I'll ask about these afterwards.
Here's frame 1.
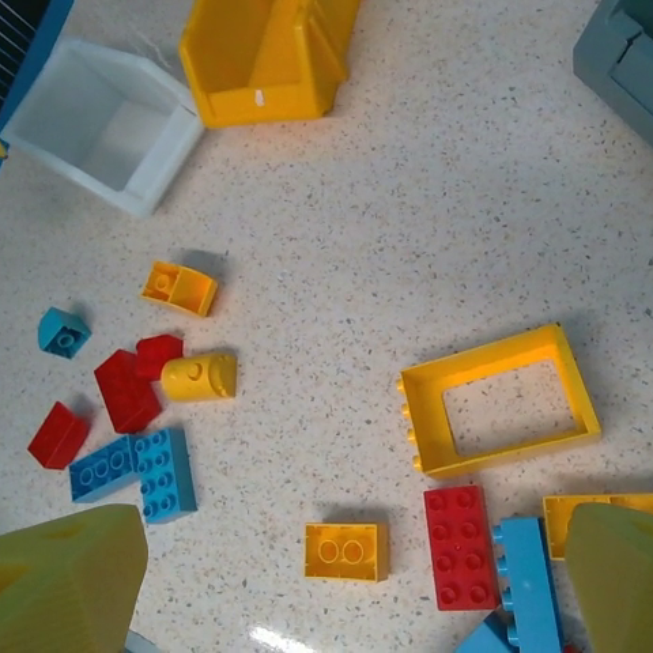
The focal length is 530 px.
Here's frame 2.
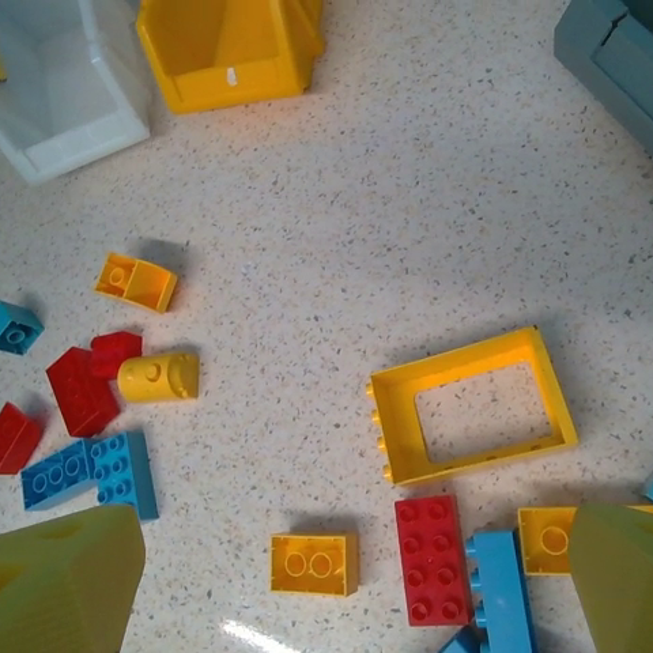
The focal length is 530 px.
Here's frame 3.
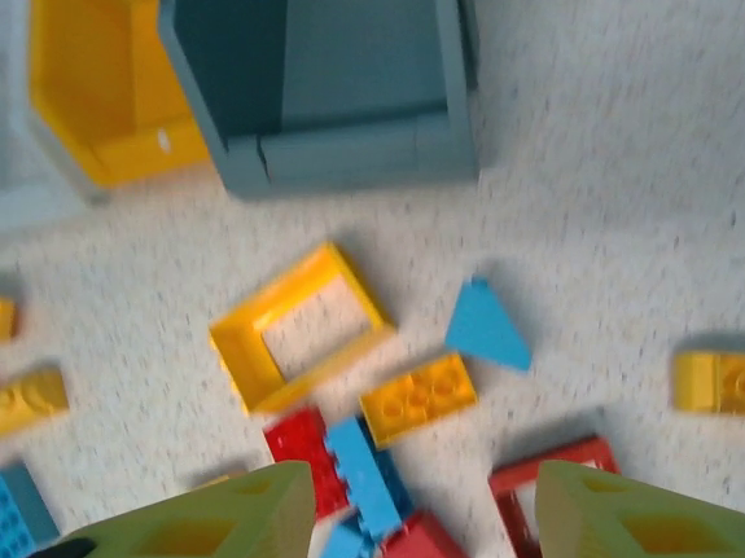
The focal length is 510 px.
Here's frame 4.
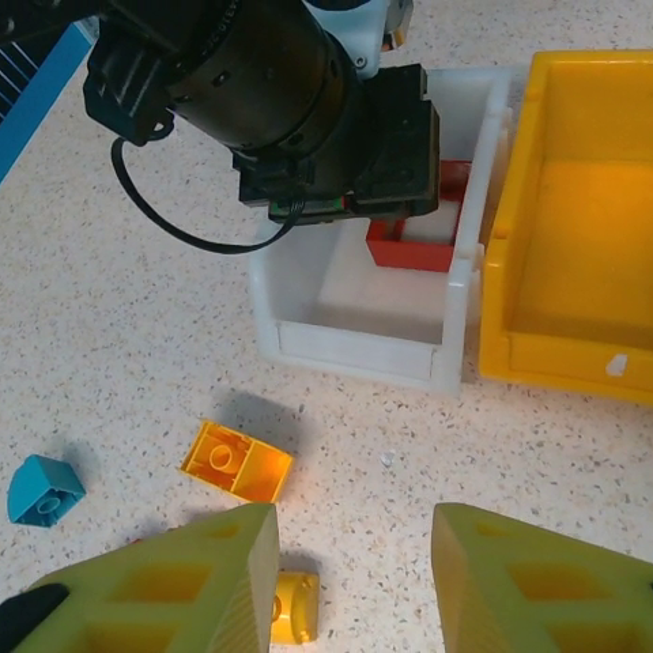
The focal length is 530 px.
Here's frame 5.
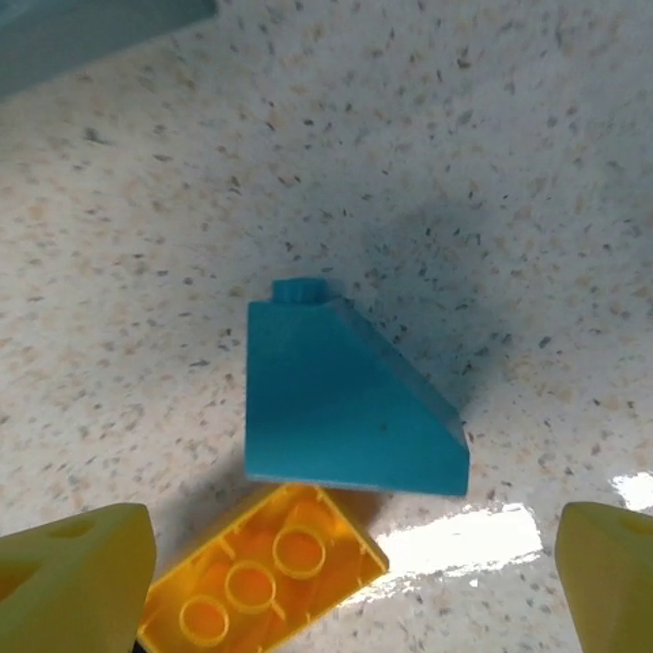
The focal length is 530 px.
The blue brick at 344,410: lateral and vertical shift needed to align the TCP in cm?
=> 0.2 centimetres left, 0.9 centimetres up.
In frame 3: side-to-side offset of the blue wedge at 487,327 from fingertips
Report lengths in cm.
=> 3.6 centimetres right.
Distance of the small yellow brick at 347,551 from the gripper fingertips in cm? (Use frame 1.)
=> 24.2 centimetres.
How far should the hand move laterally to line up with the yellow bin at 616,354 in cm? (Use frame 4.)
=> 12.6 centimetres right.
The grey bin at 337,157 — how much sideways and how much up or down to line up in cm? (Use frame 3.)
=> 4.7 centimetres left, 1.7 centimetres up.
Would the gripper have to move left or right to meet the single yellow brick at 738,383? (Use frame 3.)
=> Right.
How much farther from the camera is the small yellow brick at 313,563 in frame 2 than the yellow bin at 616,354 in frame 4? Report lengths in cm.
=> 5.1 centimetres.
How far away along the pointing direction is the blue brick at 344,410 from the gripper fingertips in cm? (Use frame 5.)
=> 2.4 centimetres.
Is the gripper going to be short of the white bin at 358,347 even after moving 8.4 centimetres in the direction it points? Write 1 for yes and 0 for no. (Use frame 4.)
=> 1
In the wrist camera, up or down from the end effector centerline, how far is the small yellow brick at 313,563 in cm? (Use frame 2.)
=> 17.9 centimetres down.
